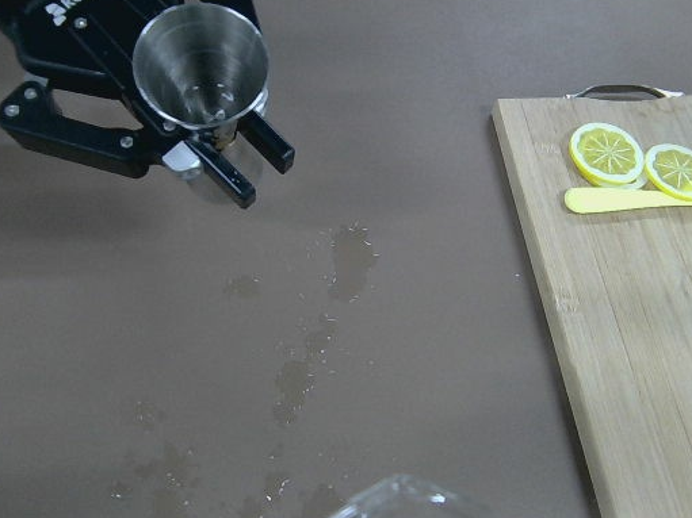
Question: For the point at (65, 319) and the point at (234, 41), whose distance to the camera is larger?
Answer: The point at (65, 319)

Question: How far does the point at (221, 173) sit from the point at (665, 361)?
Answer: ~32.4 cm

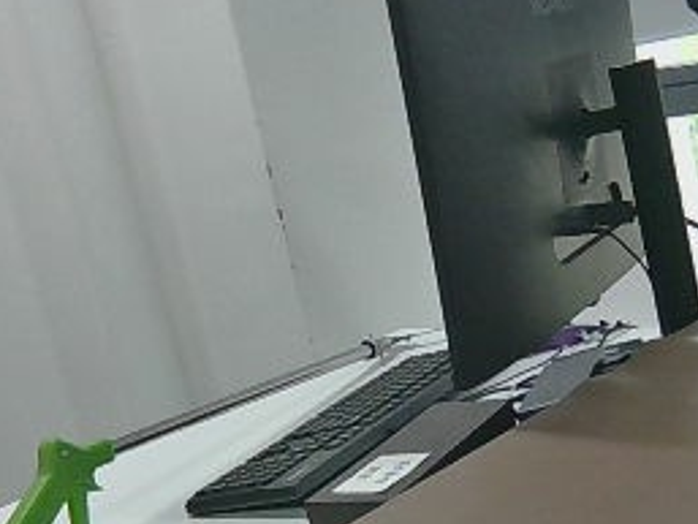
Question: For the point at (321, 411) and the point at (272, 275), whose distance to the camera is larger?
Answer: The point at (272, 275)

Question: How far does the point at (612, 335) sit from the point at (433, 99)?
Answer: ~66.0 cm

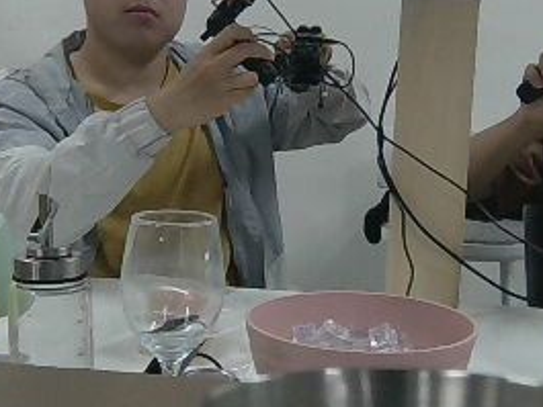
Question: For the point at (3, 93) and the point at (189, 119), whose distance to the camera is larger?
Answer: The point at (3, 93)

Question: How far does the point at (37, 375) sit from the point at (5, 95)?
Answer: ~87.2 cm

